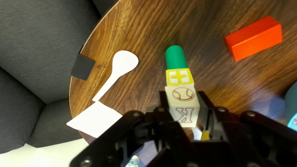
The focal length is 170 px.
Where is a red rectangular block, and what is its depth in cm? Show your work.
Pixel: (254, 39)
Edges: (249, 24), (260, 51)
Size in pixels = √((260 - 249)² + (51 - 24)²) = 29 px
Actual size ≈ 3.9 cm
Distance = focal length × actual size / size in pixels = 170 × 3.9 / 29 = 22.9 cm
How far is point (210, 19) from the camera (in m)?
0.230
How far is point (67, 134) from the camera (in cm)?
131.4
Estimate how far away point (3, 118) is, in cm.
106.2
